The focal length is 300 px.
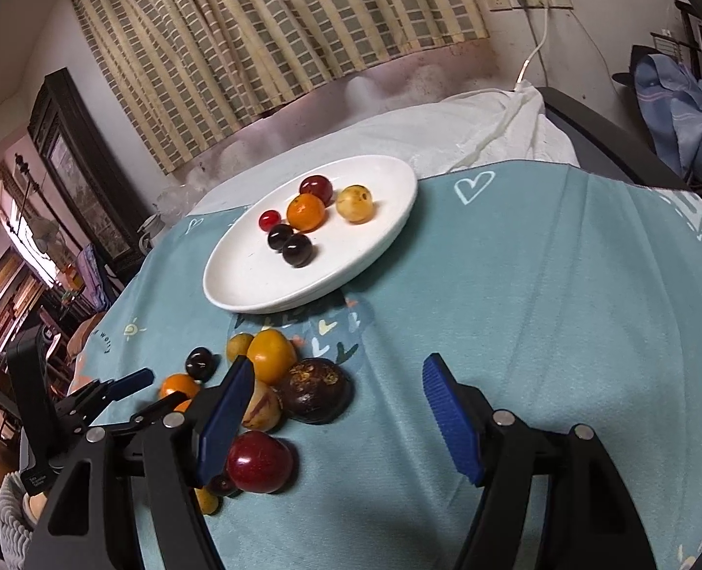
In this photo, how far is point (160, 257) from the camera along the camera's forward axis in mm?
531

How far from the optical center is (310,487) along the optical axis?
0.471 feet

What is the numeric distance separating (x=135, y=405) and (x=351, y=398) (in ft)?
0.88

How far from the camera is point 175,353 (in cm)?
29.3

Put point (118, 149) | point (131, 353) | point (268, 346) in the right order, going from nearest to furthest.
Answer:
point (268, 346)
point (131, 353)
point (118, 149)

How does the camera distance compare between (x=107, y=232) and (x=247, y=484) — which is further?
(x=107, y=232)

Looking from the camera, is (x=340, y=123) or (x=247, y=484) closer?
(x=247, y=484)

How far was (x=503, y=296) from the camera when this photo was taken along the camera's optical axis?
16.4 cm

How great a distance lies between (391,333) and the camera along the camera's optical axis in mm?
194

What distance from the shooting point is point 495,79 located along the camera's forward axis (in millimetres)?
764

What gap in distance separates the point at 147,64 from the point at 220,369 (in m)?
1.35

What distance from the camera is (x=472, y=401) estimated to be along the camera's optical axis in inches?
3.28

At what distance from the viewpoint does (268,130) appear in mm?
1069

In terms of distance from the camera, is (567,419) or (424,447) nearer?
(567,419)

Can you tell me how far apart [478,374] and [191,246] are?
20.72 inches

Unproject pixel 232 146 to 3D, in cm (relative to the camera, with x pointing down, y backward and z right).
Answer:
(-60.4, -113.4, -51.4)

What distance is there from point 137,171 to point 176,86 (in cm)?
61.5

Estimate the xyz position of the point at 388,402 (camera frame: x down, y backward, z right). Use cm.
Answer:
(6.5, -15.6, 2.1)

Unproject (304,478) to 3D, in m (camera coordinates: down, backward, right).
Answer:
(0.114, -0.149, -0.026)

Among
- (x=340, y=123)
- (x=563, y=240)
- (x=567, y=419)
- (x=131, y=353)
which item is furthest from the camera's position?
(x=340, y=123)

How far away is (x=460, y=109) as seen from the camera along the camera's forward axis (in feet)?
1.37

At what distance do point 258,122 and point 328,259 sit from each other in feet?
3.45

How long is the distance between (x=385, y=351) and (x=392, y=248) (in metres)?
0.11
